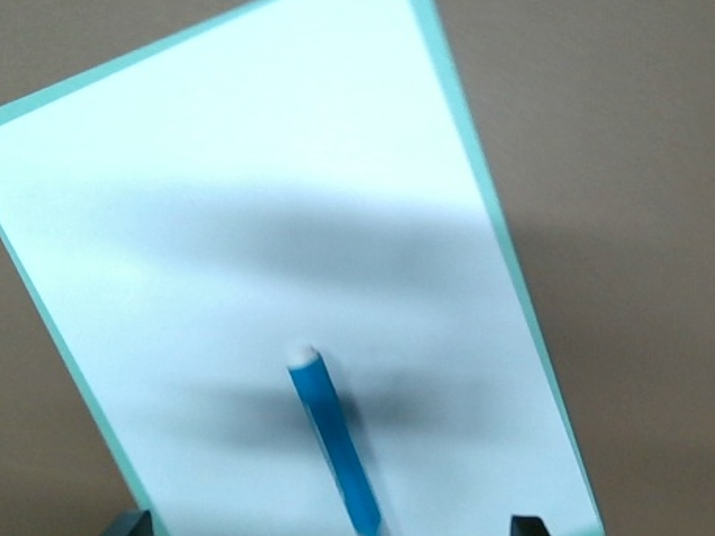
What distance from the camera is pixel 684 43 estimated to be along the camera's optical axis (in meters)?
0.273

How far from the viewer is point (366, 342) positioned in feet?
0.963

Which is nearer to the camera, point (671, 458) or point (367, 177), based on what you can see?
point (367, 177)

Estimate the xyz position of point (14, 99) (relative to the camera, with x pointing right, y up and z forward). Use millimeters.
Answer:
(-153, 75, 280)

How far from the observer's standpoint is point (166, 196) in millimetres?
285

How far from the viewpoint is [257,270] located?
289 millimetres

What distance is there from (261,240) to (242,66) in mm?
77

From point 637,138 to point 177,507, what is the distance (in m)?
0.290

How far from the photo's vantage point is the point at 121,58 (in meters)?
0.276

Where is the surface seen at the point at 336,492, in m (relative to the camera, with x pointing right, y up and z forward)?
(-0.011, -0.116, 0.306)

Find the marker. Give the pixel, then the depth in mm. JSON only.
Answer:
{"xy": [337, 456], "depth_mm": 291}

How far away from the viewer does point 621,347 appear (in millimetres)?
294

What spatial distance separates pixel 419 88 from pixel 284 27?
6.5 cm

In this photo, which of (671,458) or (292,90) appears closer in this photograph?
(292,90)

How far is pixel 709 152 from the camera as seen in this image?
0.917 ft

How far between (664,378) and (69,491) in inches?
12.17

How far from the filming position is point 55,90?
279mm
